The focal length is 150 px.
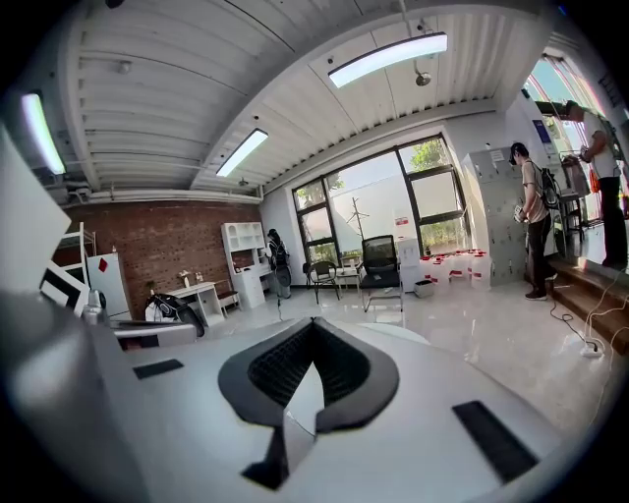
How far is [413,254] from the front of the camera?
195.3cm

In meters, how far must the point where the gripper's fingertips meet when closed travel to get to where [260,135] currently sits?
2.109

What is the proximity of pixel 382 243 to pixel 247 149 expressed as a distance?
2.279 m

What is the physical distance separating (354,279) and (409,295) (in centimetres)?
105.5

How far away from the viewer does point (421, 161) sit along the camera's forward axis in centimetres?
213.5

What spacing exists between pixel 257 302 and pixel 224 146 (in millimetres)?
2910

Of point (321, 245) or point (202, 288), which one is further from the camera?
point (321, 245)

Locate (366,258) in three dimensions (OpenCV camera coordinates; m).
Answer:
(0.718, 0.123, 2.131)

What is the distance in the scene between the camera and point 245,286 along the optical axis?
2.742 metres

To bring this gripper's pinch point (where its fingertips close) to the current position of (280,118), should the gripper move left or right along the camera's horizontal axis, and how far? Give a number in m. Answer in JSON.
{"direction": "left", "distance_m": 0.497}

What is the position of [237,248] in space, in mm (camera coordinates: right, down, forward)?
(-1767, -55, 3076)

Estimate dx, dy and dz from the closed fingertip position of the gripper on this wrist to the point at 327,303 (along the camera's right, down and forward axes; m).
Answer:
(0.186, 0.836, 2.332)

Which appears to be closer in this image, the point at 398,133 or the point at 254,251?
the point at 398,133

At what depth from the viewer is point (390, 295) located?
83.59 inches

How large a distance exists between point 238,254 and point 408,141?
4.282 meters

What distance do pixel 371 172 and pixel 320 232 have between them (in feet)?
5.548

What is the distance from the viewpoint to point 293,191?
144.74 inches

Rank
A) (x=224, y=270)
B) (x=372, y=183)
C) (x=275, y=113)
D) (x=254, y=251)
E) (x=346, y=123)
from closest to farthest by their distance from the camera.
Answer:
1. (x=275, y=113)
2. (x=346, y=123)
3. (x=372, y=183)
4. (x=224, y=270)
5. (x=254, y=251)

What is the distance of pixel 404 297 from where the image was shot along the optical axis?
6.402 ft

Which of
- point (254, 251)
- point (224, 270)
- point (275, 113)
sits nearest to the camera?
point (275, 113)

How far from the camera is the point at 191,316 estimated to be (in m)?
1.441

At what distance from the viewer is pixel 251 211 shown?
376.2 cm

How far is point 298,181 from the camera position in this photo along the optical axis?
3.266 metres

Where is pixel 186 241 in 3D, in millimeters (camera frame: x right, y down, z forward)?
(-2614, -187, 2420)

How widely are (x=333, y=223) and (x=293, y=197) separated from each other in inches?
51.86

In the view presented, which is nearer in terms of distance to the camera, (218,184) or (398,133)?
(398,133)

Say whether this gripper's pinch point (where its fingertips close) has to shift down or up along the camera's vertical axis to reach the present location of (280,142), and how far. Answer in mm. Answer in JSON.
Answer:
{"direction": "up", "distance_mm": 1876}
